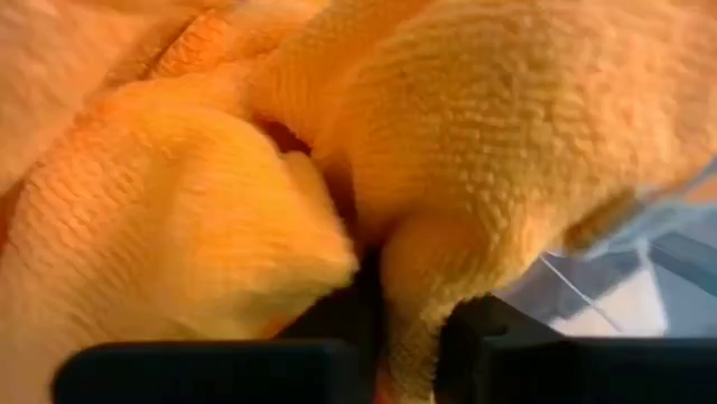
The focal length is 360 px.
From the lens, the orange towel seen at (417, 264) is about 0.071 metres away.
